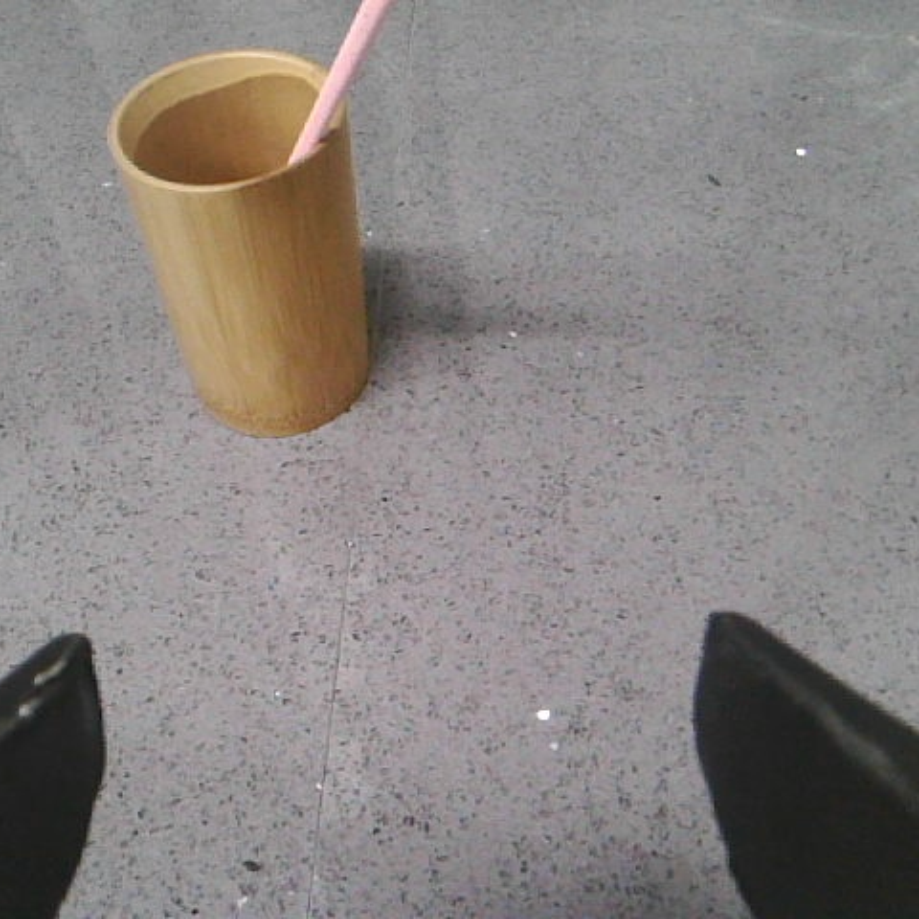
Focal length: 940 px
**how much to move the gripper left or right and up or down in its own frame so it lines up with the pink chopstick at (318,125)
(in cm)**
Move the gripper 2.8 cm left and 5.8 cm up.

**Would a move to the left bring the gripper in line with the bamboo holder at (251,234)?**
yes

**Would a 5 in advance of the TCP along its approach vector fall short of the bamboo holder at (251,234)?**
yes

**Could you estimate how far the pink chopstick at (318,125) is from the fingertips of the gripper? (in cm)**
Looks like 23.0 cm.

